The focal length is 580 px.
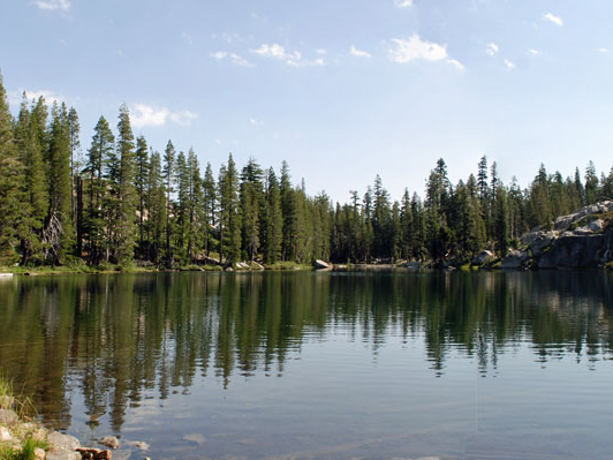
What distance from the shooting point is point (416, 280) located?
245 ft

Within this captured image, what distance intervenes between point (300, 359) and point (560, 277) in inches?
2732

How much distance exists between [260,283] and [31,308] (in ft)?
118

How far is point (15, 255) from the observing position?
6691 centimetres

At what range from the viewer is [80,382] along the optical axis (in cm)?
1533

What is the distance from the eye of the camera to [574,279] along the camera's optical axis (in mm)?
73314

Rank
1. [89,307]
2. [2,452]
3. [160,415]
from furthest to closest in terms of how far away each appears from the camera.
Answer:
[89,307] > [160,415] > [2,452]

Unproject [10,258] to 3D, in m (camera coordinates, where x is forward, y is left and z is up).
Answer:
(66.26, 34.91, -3.41)

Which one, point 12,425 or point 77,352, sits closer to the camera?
point 12,425

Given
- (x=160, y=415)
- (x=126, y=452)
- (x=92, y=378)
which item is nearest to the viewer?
(x=126, y=452)

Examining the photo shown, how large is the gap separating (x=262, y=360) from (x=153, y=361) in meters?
3.65

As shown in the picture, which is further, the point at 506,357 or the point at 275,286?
the point at 275,286

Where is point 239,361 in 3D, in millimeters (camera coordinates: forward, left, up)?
(19405, 2298, -4434)

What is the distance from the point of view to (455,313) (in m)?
35.5

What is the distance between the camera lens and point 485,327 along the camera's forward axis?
94.6 ft

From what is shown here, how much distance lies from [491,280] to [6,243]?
59.6 meters

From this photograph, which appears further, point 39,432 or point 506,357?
point 506,357

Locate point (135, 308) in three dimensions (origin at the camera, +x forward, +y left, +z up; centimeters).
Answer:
(3346, 1008, -461)

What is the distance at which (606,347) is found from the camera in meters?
23.0

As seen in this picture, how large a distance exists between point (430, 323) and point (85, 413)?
69.5 feet

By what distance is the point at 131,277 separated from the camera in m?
70.5

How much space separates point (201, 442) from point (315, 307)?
89.1 feet

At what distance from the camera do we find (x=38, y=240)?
71.3 metres
